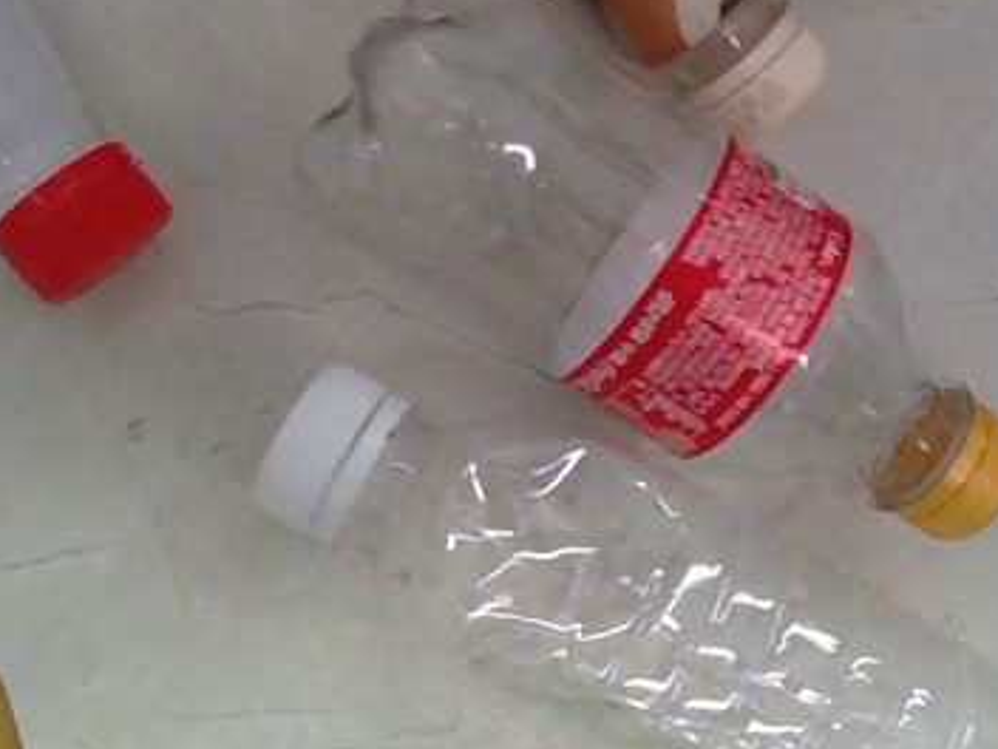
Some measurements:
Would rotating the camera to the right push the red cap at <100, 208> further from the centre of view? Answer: yes
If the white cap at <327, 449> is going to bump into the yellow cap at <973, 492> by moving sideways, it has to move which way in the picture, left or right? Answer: right
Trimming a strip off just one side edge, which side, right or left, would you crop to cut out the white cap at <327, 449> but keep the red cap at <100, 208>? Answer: right
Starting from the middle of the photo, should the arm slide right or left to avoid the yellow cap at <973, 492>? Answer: left
